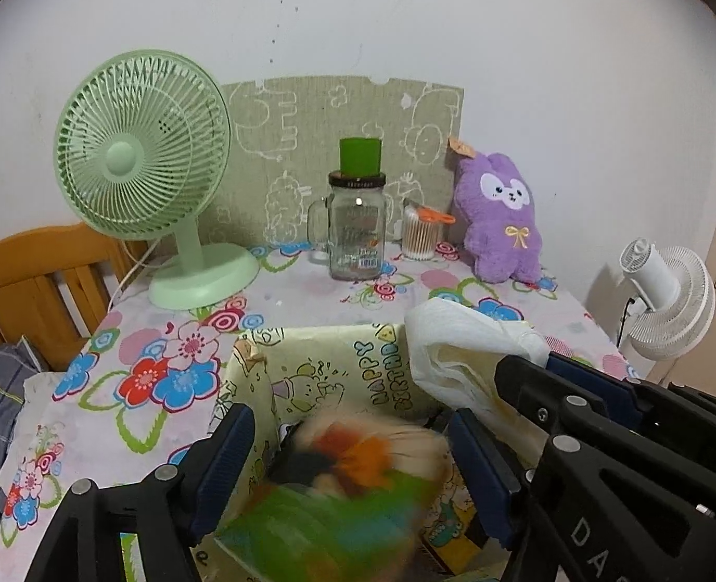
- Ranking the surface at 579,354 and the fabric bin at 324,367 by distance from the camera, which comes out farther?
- That's the surface at 579,354.
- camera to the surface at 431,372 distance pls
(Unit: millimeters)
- That's 121 mm.
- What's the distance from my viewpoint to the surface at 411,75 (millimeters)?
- Close to 424 mm.
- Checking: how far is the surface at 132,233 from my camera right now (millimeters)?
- Approximately 296 mm.
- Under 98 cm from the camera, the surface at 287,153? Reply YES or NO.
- YES
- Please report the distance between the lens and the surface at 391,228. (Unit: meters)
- Somewhere near 0.558 m.
